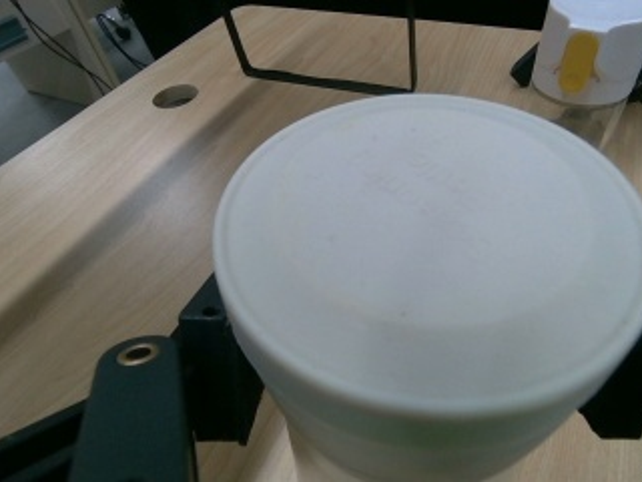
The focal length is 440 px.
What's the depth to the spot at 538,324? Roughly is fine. Its depth is about 6 centimetres.
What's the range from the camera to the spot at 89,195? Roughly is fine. Its depth is about 37 centimetres.
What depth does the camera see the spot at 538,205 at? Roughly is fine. Estimated at 7 centimetres.
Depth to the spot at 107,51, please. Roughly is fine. I'd say 203 centimetres.
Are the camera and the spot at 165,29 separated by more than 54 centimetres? Yes.
